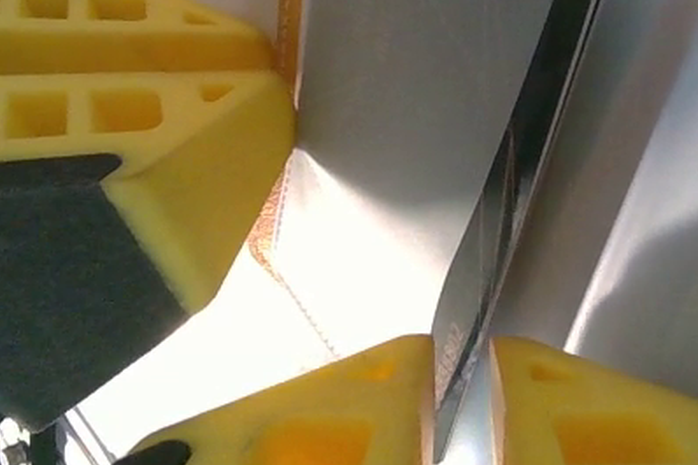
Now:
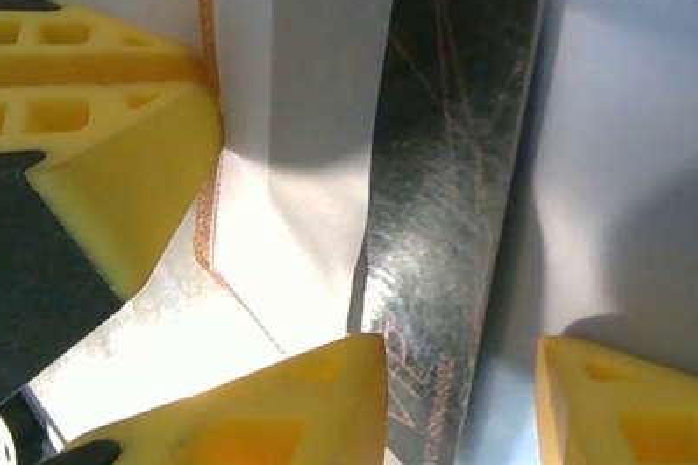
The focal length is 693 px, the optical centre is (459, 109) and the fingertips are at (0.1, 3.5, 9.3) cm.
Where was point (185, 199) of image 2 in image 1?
[257, 202]
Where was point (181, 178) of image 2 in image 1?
[255, 180]
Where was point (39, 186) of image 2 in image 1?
[115, 198]
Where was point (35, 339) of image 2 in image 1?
[95, 358]
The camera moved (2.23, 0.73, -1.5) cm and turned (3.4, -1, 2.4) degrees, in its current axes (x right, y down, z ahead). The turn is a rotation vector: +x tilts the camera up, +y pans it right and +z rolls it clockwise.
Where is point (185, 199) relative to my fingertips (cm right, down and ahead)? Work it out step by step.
Match in image 1: (257, 202)
Lens distortion: small
Corrected for the turn = (257, 202) rotated by (-3.4, 1, -2.4) degrees = (273, 252)
Disparity in x = 273 - 185 = 88 px
Pixels from centre = 273 - 459 = -186 px
Depth = (focal length * move right - pixels from centre * move ahead) / disparity = (693 * 2.23 - (-186) * (-1.5)) / 88 = (1545.39 - 279) / 88 = 1266.39 / 88 = 14.4 cm
Right of the camera = (x - centre x) * depth / focal length = (185 - 459) * 14.4 / 693 = -5.7 cm
Down from the camera = (y - centre y) * depth / focal length = (199 - 109) * 14.4 / 693 = 1.9 cm
From the fingertips = (right, down, depth) - fingertips = (-5.7, 1.9, 14.4) - (0.1, 3.5, 9.3) = (-5.8, -1.6, 5.1) cm
If I closed now, would that point be between the fingertips? no
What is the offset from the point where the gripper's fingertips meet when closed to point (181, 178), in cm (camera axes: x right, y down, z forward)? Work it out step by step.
Match in image 1: (255, 180)
Lens distortion: small
Corrected for the turn = (255, 180) rotated by (-3.4, 1, -2.4) degrees = (270, 230)
Disparity in x = 270 - 181 = 89 px
Pixels from centre = 270 - 459 = -189 px
Depth = (focal length * move right - pixels from centre * move ahead) / disparity = (693 * 2.23 - (-189) * (-1.5)) / 89 = (1545.39 - 283.5) / 89 = 1261.89 / 89 = 14.2 cm
Right of the camera = (x - centre x) * depth / focal length = (181 - 459) * 14.2 / 693 = -5.7 cm
Down from the camera = (y - centre y) * depth / focal length = (178 - 109) * 14.2 / 693 = 1.4 cm
From the fingertips = (right, down, depth) - fingertips = (-5.7, 1.4, 14.2) - (0.1, 3.5, 9.3) = (-5.8, -2.1, 4.9) cm
If I closed now, would that point be between the fingertips? no
